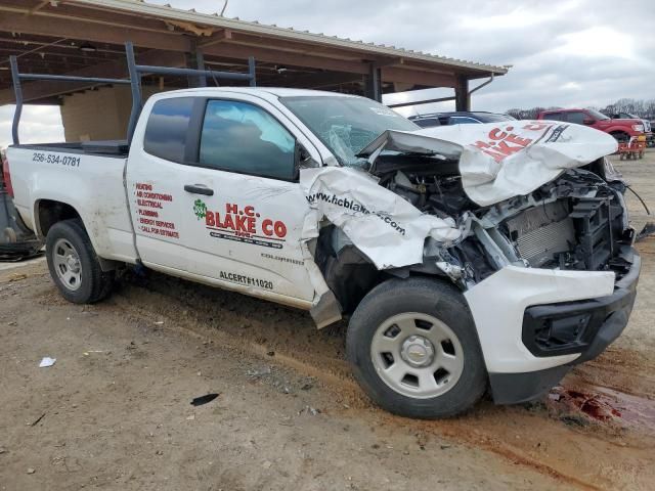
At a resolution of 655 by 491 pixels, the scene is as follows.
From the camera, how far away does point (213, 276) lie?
13.5 feet

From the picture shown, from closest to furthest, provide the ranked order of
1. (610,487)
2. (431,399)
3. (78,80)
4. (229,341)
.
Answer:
(610,487)
(431,399)
(229,341)
(78,80)

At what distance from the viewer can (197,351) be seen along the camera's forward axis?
4.35 meters

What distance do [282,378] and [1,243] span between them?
6.98m

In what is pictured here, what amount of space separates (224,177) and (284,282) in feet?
2.83

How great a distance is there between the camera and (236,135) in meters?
3.93

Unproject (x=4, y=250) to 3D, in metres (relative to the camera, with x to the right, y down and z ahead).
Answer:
(-5.03, 0.07, 8.55)

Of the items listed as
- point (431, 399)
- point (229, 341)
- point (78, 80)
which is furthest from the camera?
point (78, 80)

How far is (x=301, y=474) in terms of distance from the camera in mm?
2764

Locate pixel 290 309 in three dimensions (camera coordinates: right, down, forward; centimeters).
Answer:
(-34, 58, 498)

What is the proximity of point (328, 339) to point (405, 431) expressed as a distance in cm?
140

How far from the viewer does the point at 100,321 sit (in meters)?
5.06

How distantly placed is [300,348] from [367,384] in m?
1.11

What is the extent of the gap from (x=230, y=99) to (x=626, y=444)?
3.33 metres

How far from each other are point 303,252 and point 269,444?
3.76 ft

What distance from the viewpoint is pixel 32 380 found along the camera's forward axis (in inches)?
157

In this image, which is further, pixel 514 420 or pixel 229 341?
pixel 229 341

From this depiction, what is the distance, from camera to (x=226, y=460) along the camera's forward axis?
2.89 m

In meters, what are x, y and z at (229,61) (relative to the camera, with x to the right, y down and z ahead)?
(-2.67, -5.01, 14.99)

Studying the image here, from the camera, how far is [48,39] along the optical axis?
11.0m

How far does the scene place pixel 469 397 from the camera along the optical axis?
3.03m

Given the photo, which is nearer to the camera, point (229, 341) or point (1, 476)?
point (1, 476)

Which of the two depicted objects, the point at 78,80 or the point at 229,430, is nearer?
the point at 229,430
